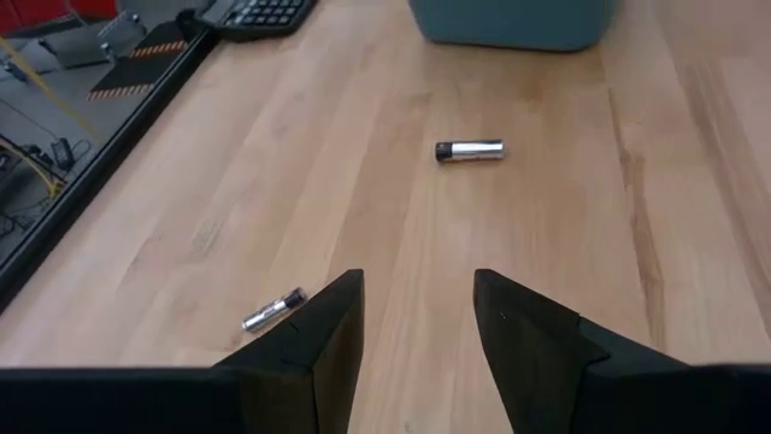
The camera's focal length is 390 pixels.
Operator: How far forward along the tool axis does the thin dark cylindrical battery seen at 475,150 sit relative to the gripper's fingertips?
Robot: 7.4 inches
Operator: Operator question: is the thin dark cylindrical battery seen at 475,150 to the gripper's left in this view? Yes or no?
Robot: no
